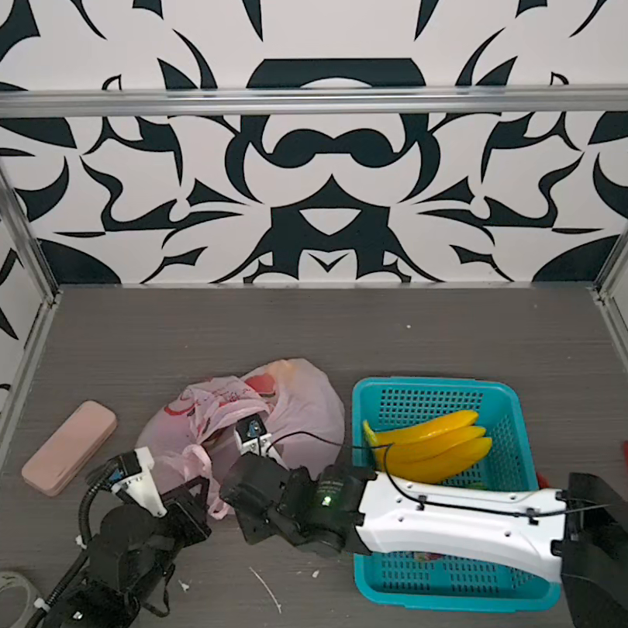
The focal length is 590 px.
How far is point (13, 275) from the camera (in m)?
1.15
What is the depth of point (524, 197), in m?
1.14
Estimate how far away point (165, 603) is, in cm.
73.6
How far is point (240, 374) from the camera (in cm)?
99.8
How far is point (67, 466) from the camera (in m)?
0.94
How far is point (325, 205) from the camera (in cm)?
111.4
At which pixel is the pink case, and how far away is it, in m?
(54, 464), 0.944 m
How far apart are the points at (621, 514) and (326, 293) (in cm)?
84.7
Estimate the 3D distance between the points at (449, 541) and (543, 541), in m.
0.08
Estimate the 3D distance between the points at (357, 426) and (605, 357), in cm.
56.7
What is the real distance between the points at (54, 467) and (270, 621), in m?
0.42
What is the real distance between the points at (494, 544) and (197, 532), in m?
0.38
